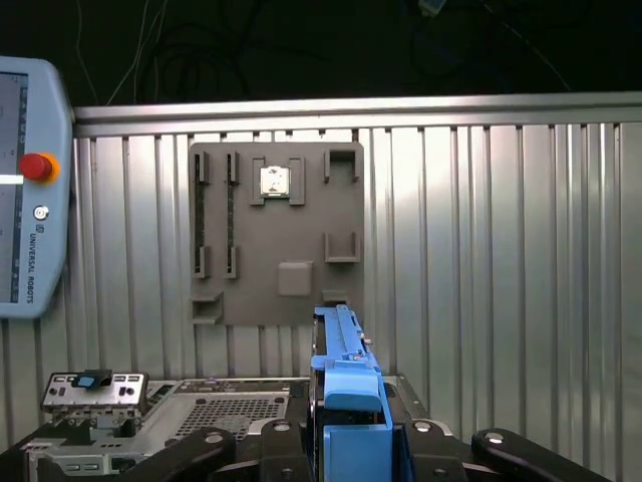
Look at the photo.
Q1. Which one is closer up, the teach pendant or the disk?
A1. The disk.

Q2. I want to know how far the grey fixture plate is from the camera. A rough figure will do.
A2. 47cm.

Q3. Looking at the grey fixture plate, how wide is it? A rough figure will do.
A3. 20cm.

